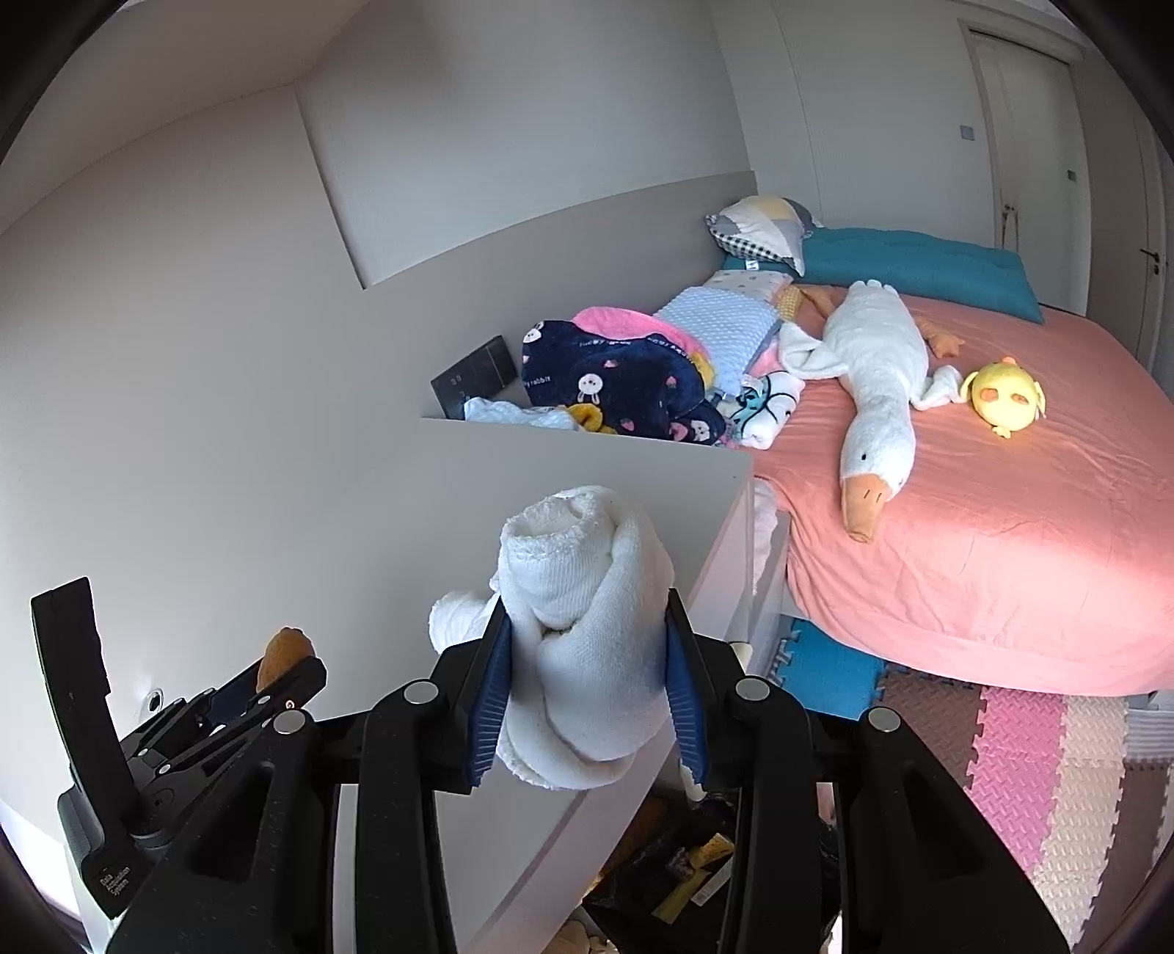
- On screen, must the white fluffy cloth at (580, 581) move down or up to reach the plush goose at (874, 346)?
- Up.
- Seen from the wrist camera, is moving the white fluffy cloth at (580, 581) toward the plush goose at (874, 346) a move to the right or to the left?
- Right.
- is a 20 millimetres opening between the fingers wide enough for the white fluffy cloth at (580, 581)? True or false?
- False.
- Imagine the robot picked up the plush goose at (874, 346) and placed it at the white fluffy cloth at (580, 581). Would it have moved the object closer to the camera or farther from the camera?
- Closer.
